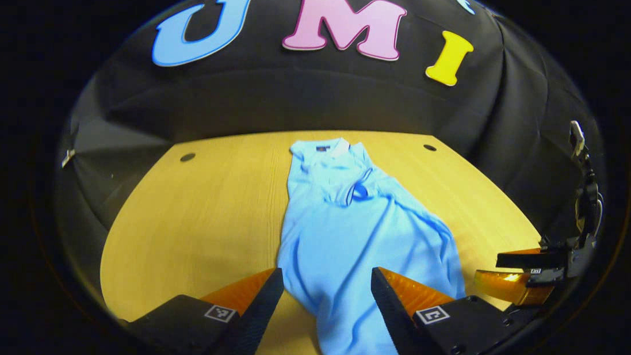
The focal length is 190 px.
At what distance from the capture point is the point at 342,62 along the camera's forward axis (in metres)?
0.436

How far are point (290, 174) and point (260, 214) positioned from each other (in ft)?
0.428

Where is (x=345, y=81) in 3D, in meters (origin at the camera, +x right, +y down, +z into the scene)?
(0.083, -0.333, 0.491)

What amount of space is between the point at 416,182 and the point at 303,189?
269 mm

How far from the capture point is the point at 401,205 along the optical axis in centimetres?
31.5

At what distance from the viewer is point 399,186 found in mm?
356

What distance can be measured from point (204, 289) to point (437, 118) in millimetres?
945

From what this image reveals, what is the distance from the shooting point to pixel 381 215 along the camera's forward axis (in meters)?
0.301

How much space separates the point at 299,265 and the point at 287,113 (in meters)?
0.504

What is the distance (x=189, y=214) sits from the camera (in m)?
0.291

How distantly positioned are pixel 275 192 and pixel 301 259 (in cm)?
16.6

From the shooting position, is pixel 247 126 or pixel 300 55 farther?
pixel 247 126

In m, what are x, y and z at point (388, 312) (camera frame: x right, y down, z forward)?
(0.040, 0.088, 0.074)

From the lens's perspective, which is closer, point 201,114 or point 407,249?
point 407,249

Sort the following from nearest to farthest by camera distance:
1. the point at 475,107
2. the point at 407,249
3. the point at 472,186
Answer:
1. the point at 407,249
2. the point at 472,186
3. the point at 475,107

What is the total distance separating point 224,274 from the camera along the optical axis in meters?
0.203

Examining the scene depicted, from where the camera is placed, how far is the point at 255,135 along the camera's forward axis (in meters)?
0.597

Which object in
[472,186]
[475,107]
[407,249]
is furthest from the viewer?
[475,107]

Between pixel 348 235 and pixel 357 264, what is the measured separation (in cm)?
5.7

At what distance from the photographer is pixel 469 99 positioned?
0.535 meters

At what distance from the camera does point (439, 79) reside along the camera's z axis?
493 millimetres

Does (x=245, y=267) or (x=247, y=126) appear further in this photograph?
(x=247, y=126)

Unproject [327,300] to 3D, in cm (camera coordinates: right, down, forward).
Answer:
(1.0, 16.8, 17.9)
